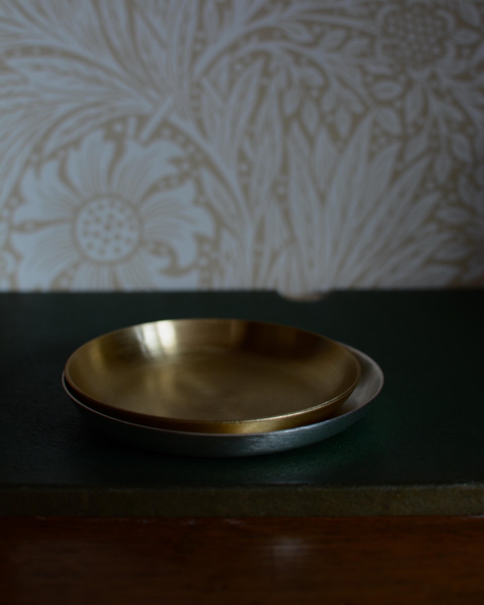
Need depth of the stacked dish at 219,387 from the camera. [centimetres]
about 43.3 cm
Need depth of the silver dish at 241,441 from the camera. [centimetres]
about 35.6 cm
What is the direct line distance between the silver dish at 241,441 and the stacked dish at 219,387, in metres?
about 0.079 m
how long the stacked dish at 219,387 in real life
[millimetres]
about 162 mm
